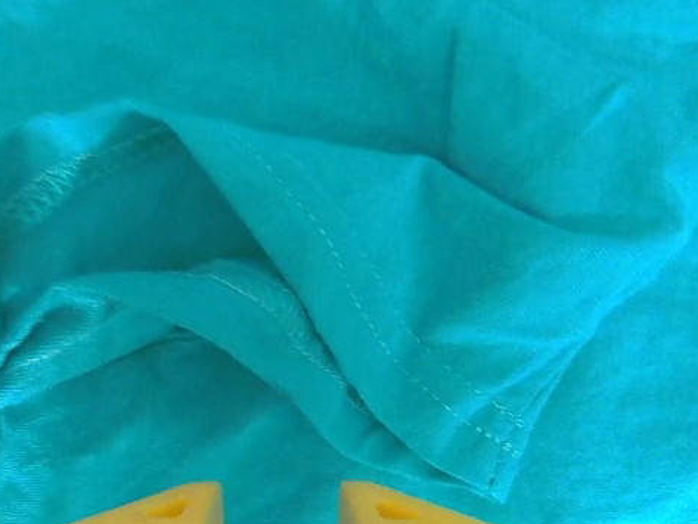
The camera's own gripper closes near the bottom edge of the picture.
fingertips to the teal cloth at 279,220: 5 centimetres
